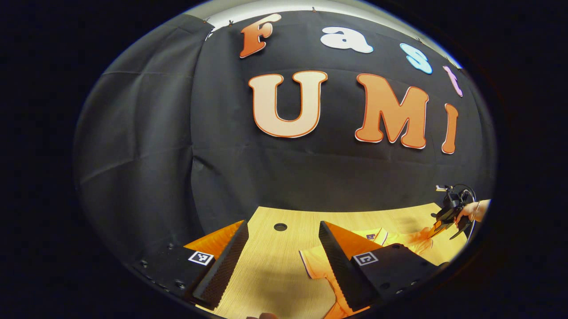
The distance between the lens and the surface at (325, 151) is 22.1 inches.
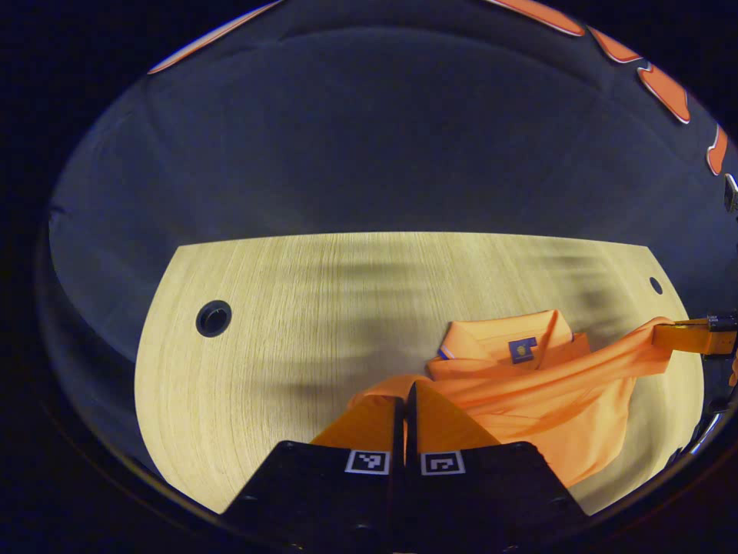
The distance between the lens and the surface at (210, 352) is 9.4 inches.
